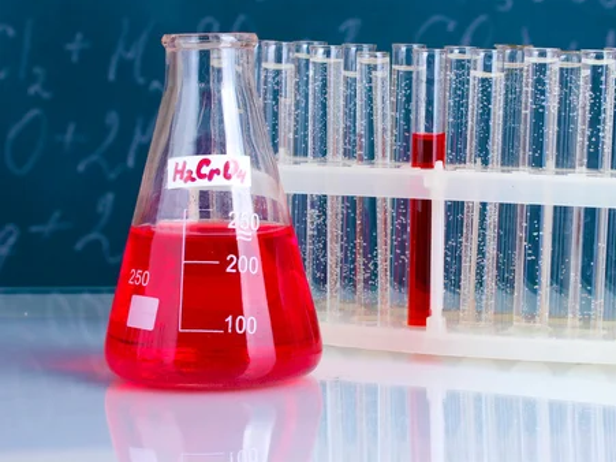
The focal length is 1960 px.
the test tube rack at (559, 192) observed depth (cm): 84.8
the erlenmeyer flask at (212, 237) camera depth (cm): 77.7
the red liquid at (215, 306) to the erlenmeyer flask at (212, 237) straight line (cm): 2.8
